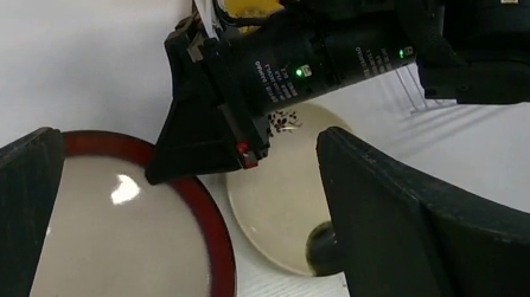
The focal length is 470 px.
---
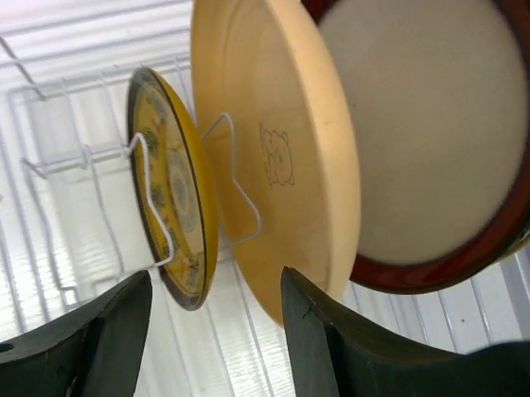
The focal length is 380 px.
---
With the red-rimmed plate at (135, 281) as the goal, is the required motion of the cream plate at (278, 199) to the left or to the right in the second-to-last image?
left
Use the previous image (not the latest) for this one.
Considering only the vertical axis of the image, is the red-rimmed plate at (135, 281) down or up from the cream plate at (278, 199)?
down
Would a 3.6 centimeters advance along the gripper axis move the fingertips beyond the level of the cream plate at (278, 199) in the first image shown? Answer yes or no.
no
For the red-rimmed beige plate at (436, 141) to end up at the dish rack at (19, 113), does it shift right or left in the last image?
left
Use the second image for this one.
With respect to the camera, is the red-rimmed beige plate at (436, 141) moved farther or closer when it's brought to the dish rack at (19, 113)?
farther
